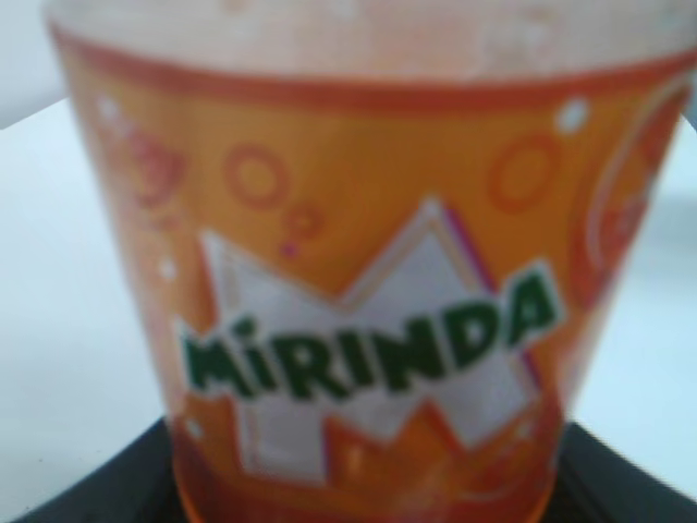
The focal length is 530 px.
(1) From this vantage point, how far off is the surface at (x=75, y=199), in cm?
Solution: I'd estimate 35.6 cm.
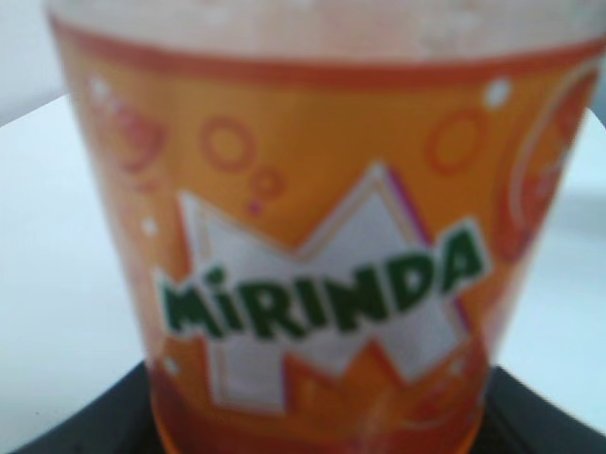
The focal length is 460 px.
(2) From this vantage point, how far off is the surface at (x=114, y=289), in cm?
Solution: I'd estimate 26.7 cm.
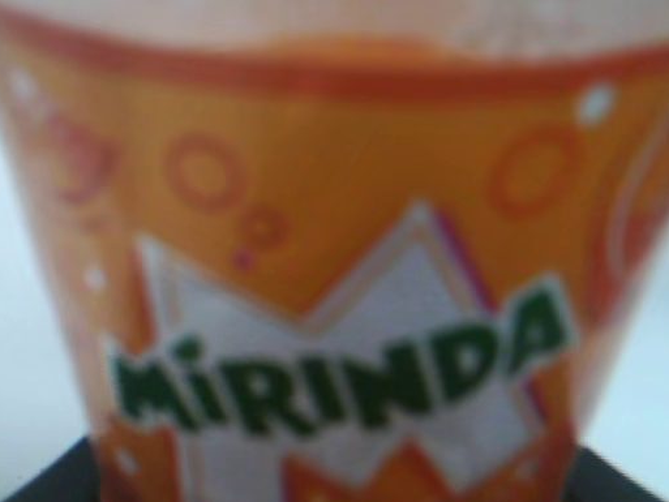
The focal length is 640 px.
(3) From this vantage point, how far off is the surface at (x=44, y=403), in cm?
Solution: I'd estimate 23.2 cm.
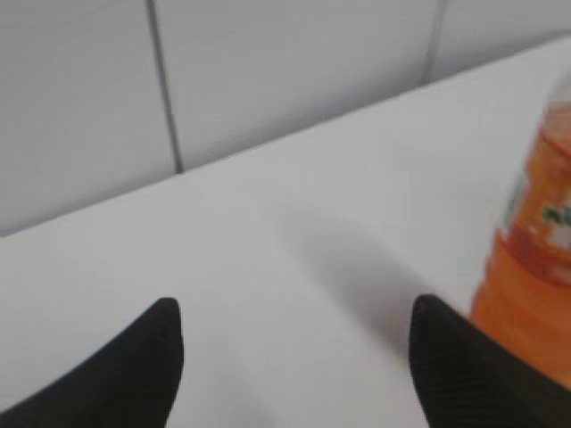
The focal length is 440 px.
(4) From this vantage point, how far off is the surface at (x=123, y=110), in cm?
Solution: I'd estimate 40.1 cm.
